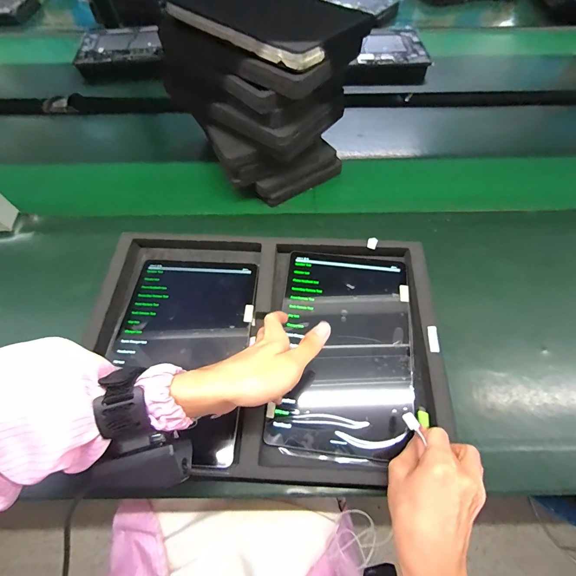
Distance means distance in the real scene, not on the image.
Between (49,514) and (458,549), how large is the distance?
1.163m

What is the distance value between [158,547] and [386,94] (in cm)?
90.2

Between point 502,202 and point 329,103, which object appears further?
point 502,202

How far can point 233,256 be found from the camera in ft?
1.506

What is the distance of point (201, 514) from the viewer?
1.594ft

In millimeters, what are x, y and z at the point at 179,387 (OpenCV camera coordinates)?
(-83, 76, 238)

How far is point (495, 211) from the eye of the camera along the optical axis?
1.659 ft

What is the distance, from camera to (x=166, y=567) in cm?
41.8

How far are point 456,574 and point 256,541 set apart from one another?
312mm

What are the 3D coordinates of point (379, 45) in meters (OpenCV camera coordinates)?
(0.222, -0.587, 0.756)

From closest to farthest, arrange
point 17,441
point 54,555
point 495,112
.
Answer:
point 17,441, point 495,112, point 54,555

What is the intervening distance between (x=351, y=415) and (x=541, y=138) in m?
0.684

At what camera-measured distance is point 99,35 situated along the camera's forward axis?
78.6 centimetres

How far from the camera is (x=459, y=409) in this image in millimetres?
398

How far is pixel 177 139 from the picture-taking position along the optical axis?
1205 millimetres

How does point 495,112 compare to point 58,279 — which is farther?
point 495,112

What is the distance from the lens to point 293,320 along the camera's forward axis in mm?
406

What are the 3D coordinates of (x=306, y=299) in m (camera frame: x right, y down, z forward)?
(0.026, 0.016, 0.426)

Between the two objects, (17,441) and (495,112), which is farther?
(495,112)

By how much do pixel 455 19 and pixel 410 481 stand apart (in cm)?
121.2

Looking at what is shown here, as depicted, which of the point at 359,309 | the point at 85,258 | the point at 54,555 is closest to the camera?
the point at 359,309

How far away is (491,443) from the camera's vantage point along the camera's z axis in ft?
1.214

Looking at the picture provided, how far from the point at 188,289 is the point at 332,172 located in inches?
12.74
